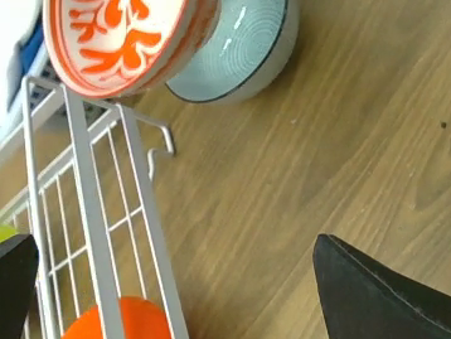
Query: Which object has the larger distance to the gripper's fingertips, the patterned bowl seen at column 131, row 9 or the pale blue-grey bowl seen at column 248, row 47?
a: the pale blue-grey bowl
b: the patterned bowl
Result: a
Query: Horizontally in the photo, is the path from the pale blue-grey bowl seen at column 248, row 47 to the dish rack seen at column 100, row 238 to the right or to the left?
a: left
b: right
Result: a
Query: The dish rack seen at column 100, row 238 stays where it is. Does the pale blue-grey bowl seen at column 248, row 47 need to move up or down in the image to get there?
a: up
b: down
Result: b
